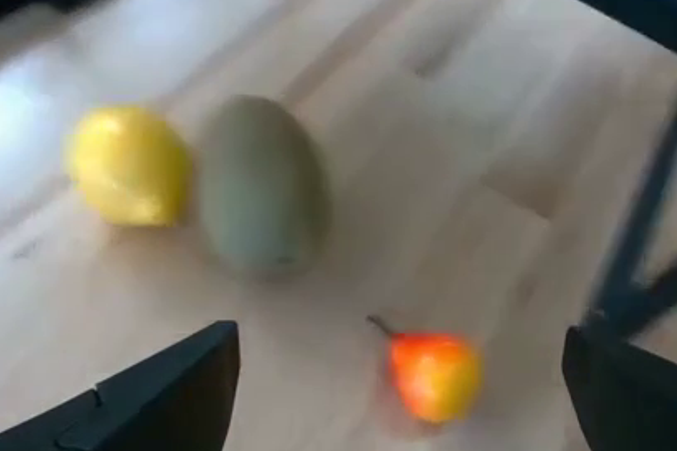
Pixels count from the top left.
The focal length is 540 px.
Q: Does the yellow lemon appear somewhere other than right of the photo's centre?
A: yes
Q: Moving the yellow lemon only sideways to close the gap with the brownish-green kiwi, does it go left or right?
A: right
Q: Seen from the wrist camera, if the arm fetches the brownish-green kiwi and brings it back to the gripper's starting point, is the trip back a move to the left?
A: no
